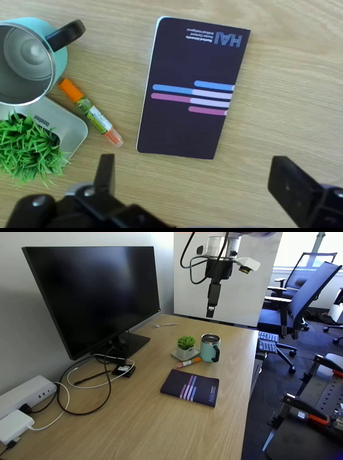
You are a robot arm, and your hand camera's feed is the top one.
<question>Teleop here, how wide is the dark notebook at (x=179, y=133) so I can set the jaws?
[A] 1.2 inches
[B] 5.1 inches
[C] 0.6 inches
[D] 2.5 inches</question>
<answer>B</answer>
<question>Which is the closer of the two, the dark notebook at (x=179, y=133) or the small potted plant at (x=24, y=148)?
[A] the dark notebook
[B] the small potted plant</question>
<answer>B</answer>
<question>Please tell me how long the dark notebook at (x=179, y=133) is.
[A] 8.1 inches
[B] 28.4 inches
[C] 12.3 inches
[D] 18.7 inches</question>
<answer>A</answer>
